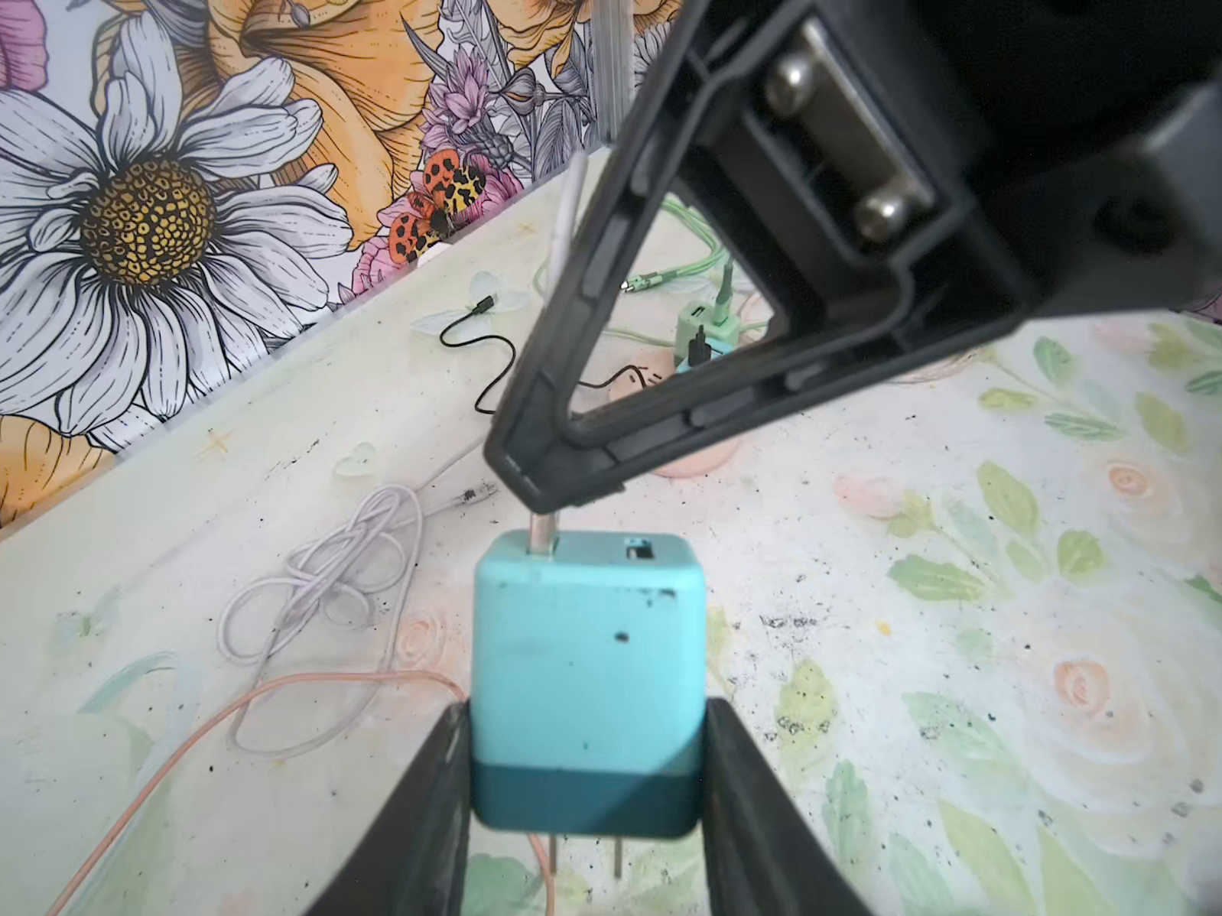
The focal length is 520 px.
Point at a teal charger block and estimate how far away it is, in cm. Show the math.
Position in the image: (587, 635)
Edge pixels: (471, 671), (705, 681)
Size in pixels = sqrt((705 - 471)^2 + (681 - 671)^2) = 234 px
Real size ≈ 3.9 cm
Distance = focal length * real size / size in pixels = 520 * 3.9 / 234 = 8.7 cm
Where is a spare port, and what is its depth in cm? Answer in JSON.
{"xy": [638, 547], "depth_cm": 9.6}
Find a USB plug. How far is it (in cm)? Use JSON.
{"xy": [543, 540], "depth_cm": 9.2}
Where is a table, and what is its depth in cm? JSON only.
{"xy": [944, 595], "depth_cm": 30.6}
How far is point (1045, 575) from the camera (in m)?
0.307
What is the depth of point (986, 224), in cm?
6.7
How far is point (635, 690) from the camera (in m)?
0.085
